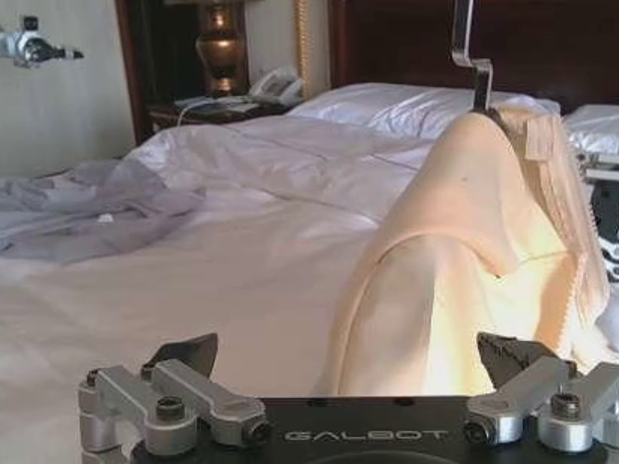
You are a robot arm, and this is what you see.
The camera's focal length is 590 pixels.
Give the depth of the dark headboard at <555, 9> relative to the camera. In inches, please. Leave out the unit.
68.8
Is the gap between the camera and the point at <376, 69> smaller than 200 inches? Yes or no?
Yes
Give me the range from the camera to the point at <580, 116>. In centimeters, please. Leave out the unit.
154.7
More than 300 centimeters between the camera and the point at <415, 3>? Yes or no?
No
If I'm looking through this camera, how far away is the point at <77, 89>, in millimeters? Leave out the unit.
3468
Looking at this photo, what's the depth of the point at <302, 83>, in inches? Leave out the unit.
97.0
